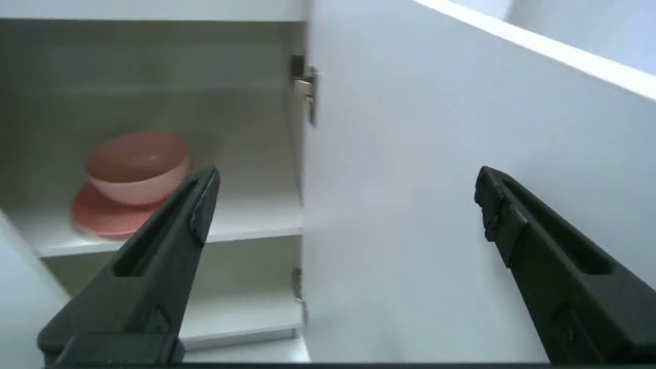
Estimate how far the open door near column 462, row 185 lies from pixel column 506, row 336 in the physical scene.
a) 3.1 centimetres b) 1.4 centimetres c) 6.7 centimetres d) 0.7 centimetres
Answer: c
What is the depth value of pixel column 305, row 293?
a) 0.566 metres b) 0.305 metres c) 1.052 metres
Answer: a
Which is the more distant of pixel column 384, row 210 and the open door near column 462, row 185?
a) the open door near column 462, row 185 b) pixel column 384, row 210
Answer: b
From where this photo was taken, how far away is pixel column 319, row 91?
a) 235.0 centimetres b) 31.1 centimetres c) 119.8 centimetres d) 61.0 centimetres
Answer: b
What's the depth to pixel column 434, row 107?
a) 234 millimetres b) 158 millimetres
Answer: b
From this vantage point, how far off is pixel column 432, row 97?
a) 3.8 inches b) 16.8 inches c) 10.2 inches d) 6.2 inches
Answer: d
